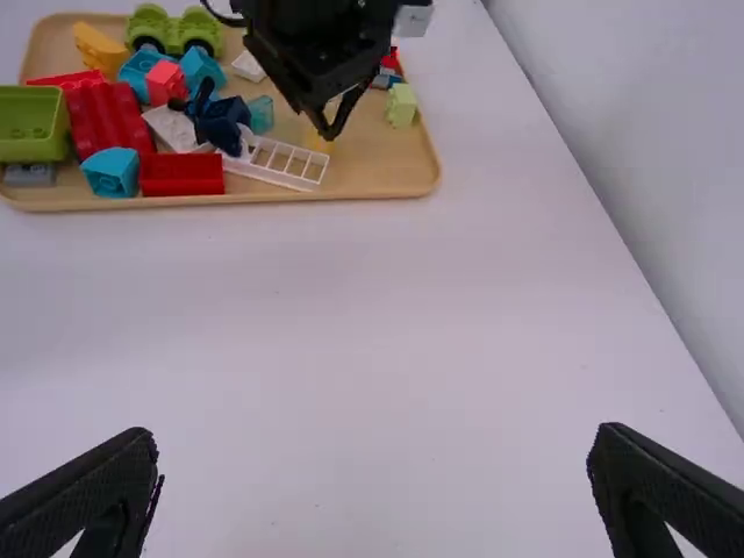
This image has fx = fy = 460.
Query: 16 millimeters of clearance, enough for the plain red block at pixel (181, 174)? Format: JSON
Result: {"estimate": false}
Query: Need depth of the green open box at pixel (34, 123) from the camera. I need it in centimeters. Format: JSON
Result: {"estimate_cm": 36.6}
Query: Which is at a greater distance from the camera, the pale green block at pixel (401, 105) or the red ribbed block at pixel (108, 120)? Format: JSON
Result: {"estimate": "pale green block"}
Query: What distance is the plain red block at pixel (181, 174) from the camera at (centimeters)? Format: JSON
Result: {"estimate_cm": 36.8}
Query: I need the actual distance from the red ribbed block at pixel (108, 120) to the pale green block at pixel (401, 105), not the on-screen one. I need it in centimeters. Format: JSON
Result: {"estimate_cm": 26.8}
